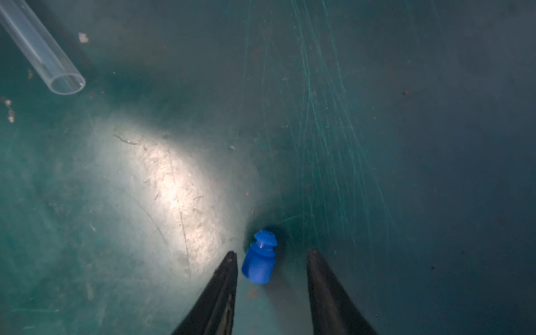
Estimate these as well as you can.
If you flipped this picture across its horizontal axis, on which side of the tube would the blue stopper be: left or right? right
If a box is put right beside the blue stopper on its left-hand side in the picture, is it horizontally closer to the tube than the blue stopper is? yes
